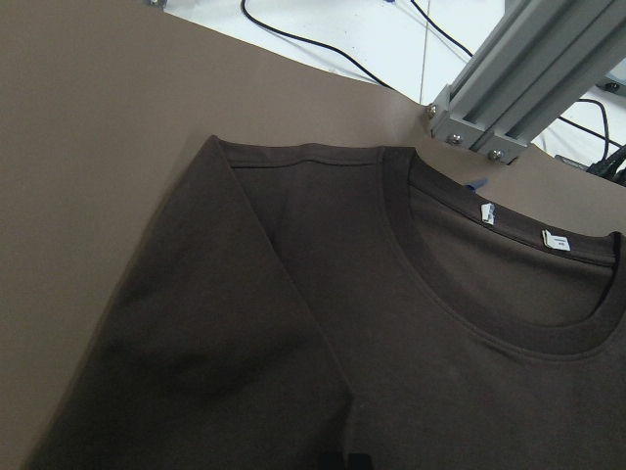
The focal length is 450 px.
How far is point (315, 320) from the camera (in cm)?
23.8
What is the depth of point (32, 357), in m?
0.194
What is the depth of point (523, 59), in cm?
26.0
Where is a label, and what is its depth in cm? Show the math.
Pixel: (555, 242)
Endpoints: (543, 237), (570, 247)
Size in the image = sqrt((570 - 543)^2 + (247 - 237)^2) = 29 px
True size ≈ 2.0 cm
Depth = focal length * true size / size in the image = 450 * 2.0 / 29 = 31.0 cm
